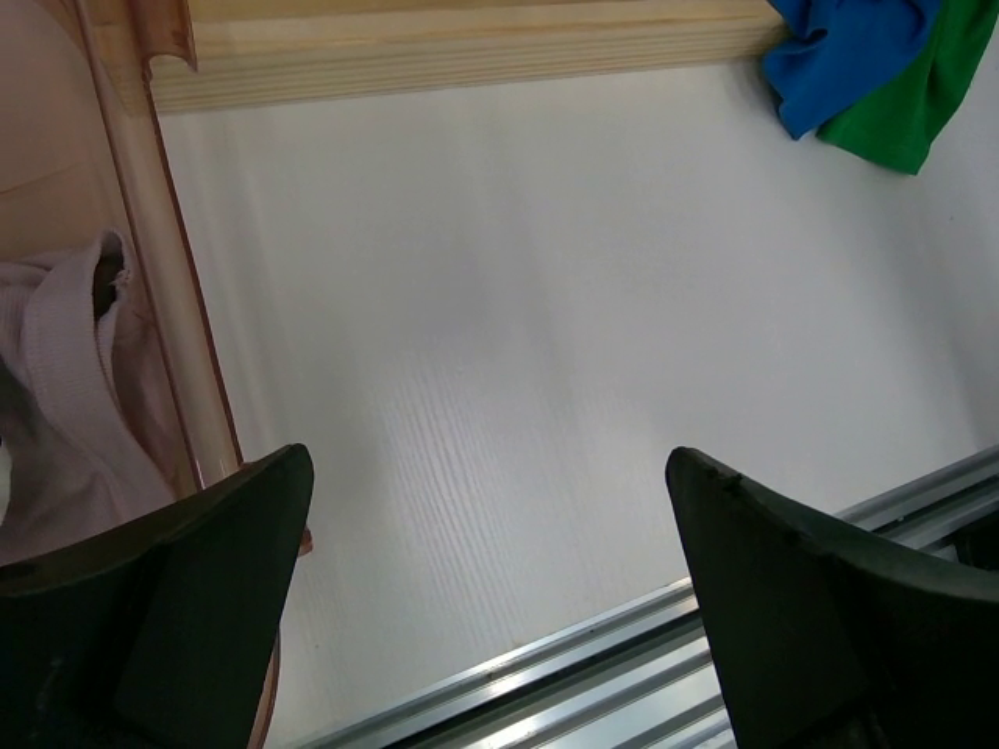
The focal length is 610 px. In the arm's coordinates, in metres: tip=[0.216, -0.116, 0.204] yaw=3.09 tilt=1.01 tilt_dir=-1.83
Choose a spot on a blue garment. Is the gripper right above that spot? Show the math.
Blue garment: at (848, 47)
Where the gripper would land: (384, 450)
Gap right in the image ≈ 0.283 m
Gap up in the image ≈ 0.267 m
Image right, in the arm's axes = (cos(yaw), sin(yaw)) = (cos(3.09), sin(3.09)) = (-0.999, 0.052)
Image up, in the arm's axes = (-sin(yaw), cos(yaw)) = (-0.052, -0.999)
Move = gap right * image right + gap up * image up = 0.283 * (-0.999, 0.052) + 0.267 * (-0.052, -0.999) = (-0.297, -0.252) m
Goal = tip + move = (0.216, -0.116) + (-0.297, -0.252) = (-0.081, -0.368) m
Distance to move = sqrt((-0.297)^2 + (-0.252)^2) = 0.390 m
Lined up (within 0.02 m)? 0.390 >= 0.02, so no
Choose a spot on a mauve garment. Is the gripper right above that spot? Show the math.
Mauve garment: at (85, 383)
Where the gripper would land: (384, 450)
Gap right in the image ≈ -0.123 m
Gap up in the image ≈ 0.025 m
Image right, in the arm's axes = (cos(yaw), sin(yaw)) = (cos(3.09), sin(3.09)) = (-0.999, 0.052)
Image up, in the arm's axes = (-sin(yaw), cos(yaw)) = (-0.052, -0.999)
Move = gap right * image right + gap up * image up = -0.123 * (-0.999, 0.052) + 0.025 * (-0.052, -0.999) = (0.122, -0.031) m
Goal = tip + move = (0.216, -0.116) + (0.122, -0.031) = (0.338, -0.147) m
Distance to move = sqrt(0.122^2 + (-0.031)^2) = 0.126 m
Lined up (within 0.02 m)? 0.126 >= 0.02, so no
